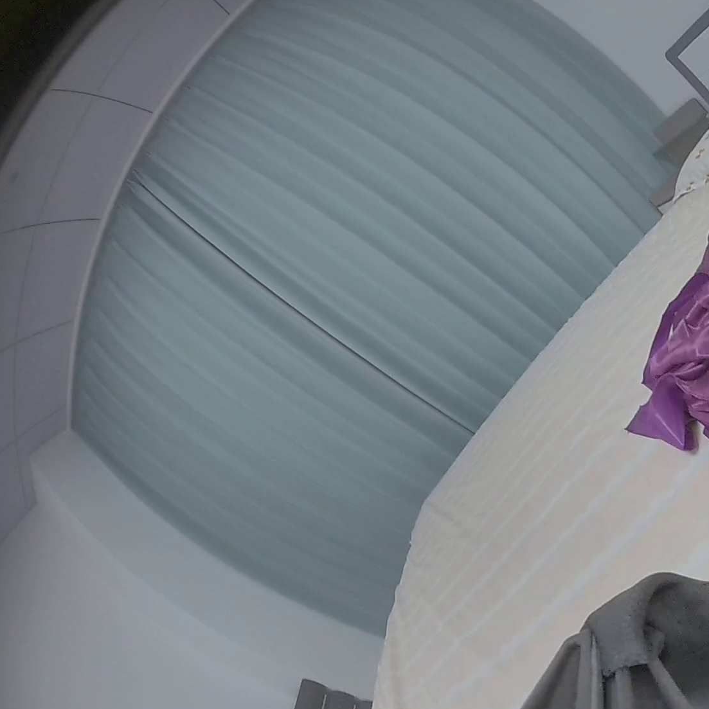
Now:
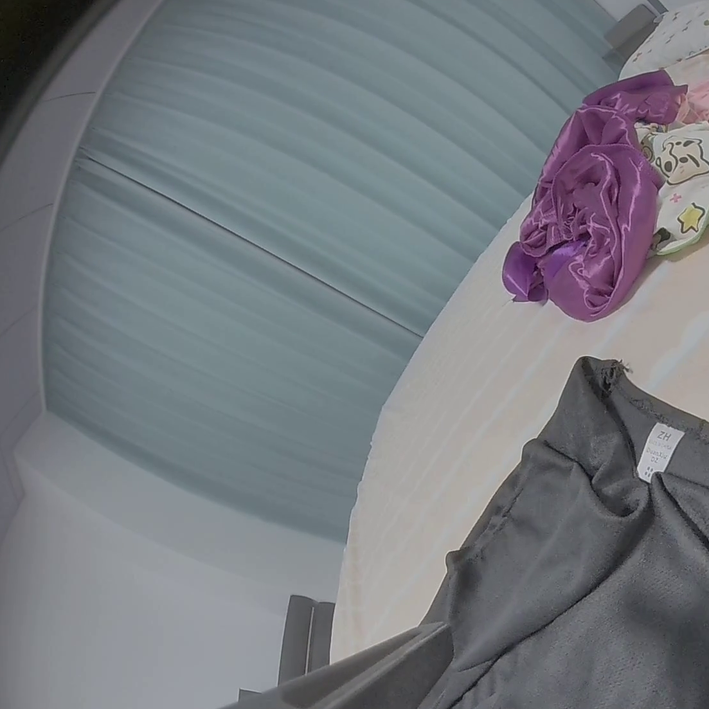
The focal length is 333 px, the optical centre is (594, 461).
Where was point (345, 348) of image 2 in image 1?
[388, 434]
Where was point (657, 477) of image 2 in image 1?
out of view
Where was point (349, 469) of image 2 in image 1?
[378, 556]
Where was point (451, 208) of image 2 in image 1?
[508, 302]
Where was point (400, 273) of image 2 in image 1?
[452, 364]
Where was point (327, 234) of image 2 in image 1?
[380, 315]
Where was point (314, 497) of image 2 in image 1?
[337, 579]
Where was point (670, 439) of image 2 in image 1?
out of view
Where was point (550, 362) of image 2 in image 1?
out of view
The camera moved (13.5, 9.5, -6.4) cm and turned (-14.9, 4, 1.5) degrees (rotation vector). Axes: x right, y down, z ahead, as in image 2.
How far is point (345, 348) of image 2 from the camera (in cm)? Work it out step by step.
Same point in image 1: (388, 434)
Lens distortion: too large to triangulate
Estimated depth ≈ 132.1 cm
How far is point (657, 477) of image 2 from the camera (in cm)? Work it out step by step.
Same point in image 1: out of view, so can't triangulate
Estimated depth ≈ 16.6 cm
